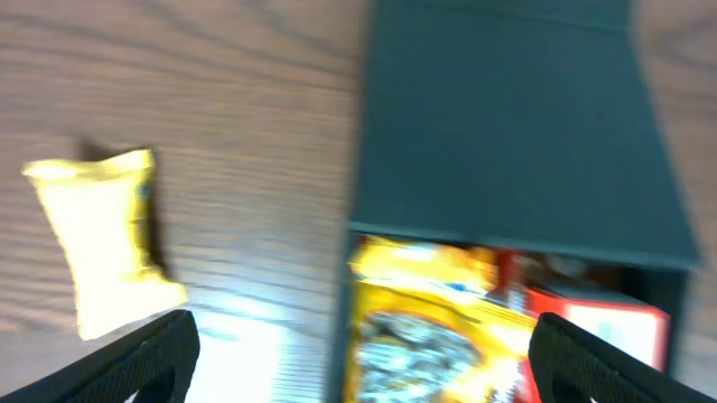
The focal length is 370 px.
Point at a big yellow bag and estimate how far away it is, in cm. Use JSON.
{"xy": [91, 191], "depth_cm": 23.2}
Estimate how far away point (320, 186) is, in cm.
26.9
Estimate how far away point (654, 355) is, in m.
0.204
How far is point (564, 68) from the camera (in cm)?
24.7
